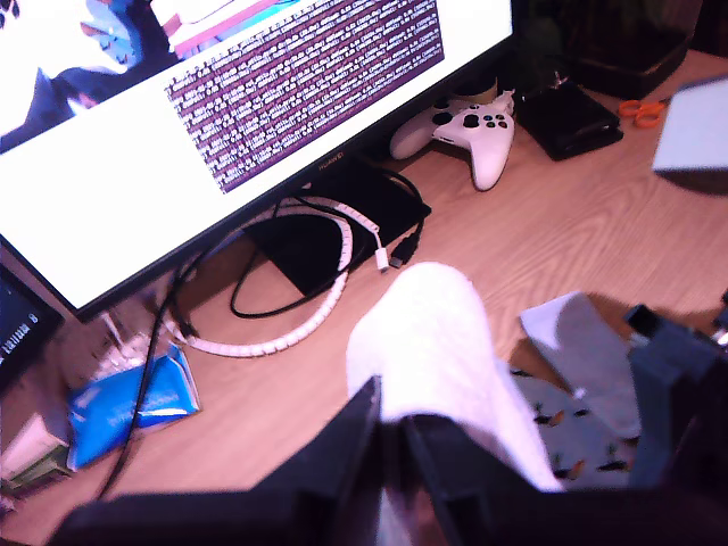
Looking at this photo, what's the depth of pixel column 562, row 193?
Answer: 0.581 metres.
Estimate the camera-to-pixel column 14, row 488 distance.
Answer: 0.439 metres.
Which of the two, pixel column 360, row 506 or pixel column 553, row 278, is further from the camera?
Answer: Pixel column 553, row 278.
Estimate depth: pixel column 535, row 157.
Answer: 0.626 metres.
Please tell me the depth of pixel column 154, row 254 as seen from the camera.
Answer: 0.448 metres.
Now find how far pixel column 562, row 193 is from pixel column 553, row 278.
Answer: 0.122 metres.
